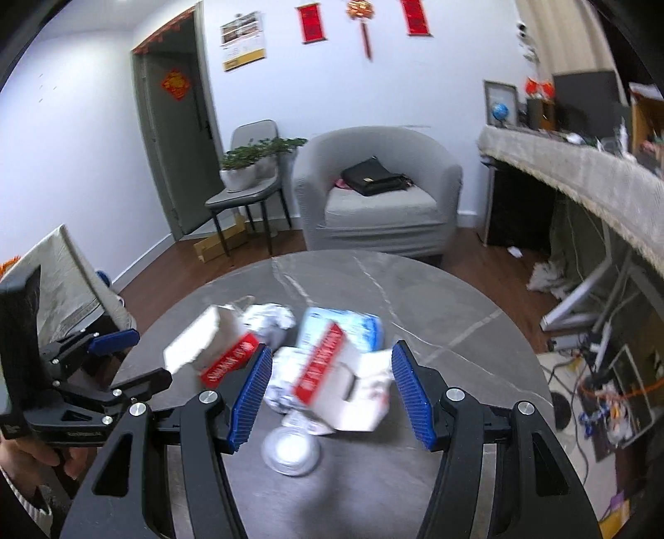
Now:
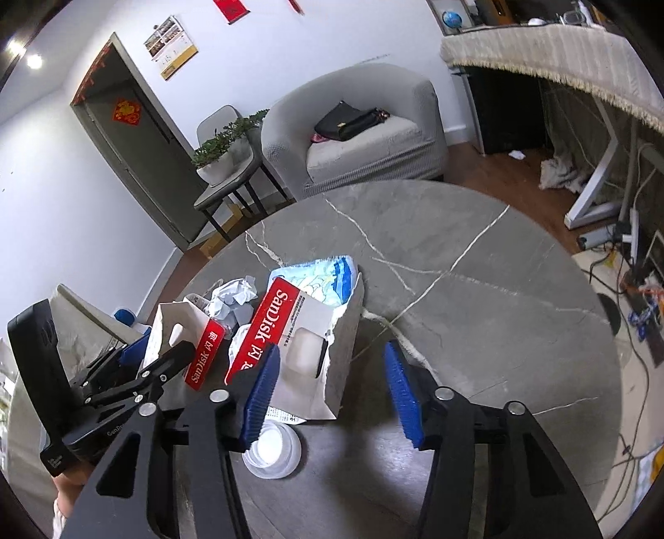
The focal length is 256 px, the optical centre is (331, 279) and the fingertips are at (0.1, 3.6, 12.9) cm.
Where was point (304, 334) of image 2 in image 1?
[342, 367]
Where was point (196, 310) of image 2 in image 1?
[237, 319]
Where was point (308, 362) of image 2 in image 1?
[342, 389]
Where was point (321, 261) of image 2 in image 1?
[352, 313]
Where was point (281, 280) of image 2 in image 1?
[337, 323]
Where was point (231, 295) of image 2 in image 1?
[275, 317]
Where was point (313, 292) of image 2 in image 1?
[349, 337]
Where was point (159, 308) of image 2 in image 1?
[212, 309]
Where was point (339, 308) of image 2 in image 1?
[367, 354]
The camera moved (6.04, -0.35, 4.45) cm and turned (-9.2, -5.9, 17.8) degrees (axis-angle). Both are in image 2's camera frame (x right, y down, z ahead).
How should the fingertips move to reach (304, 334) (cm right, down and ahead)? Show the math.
Match in image 1: (342, 367)
Lens distortion: small
Without the rotation = (342, 367) rotated by (9.2, 5.9, -17.8) degrees = (387, 313)
Parallax in x = 387 - 304 = 83 px
Pixels from centre = 387 - 331 = 56 px
Depth = (focal length · move right - pixels from centre · move ahead) / parallax = (256 · 6.04 - 56 · 4.45) / 83 = (1546.24 - 249.2) / 83 = 1297.04 / 83 = 15.6 cm
Right of the camera = (x - centre x) · depth / focal length = (304 - 331) · 15.6 / 256 = -1.6 cm
Down from the camera = (y - centre y) · depth / focal length = (334 - 279) · 15.6 / 256 = 3.4 cm
From the fingertips = (right, down, depth) - fingertips = (-1.6, 3.4, 15.6) - (0.1, 3.6, 12.9) = (-1.7, -0.2, 2.7) cm
Between the fingers? no
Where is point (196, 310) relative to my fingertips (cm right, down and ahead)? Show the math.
Match in image 1: (237, 319)
Lens distortion: too large to triangulate
Depth ≈ 18.9 cm
Right of the camera ≈ -11.2 cm
Down from the camera ≈ 2.6 cm
From the fingertips = (right, down, depth) - fingertips = (-11.2, 2.6, 18.9) - (0.1, 3.6, 12.9) = (-11.3, -1.0, 6.0) cm
Between the fingers? no
